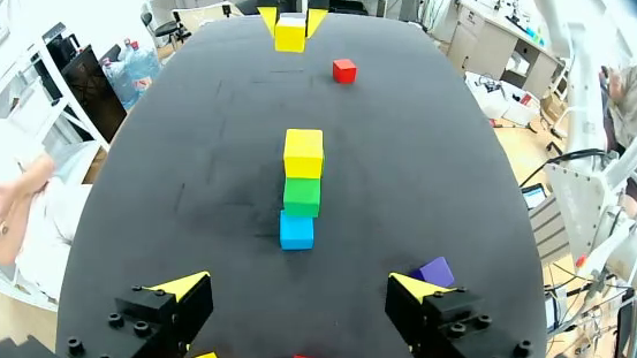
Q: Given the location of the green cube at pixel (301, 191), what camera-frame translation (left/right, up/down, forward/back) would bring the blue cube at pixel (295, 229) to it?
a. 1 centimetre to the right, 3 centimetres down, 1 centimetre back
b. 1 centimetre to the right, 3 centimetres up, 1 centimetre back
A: b.
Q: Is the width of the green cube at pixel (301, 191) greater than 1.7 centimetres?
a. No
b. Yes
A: b.
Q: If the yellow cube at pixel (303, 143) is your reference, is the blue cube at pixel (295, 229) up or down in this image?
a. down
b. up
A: a.
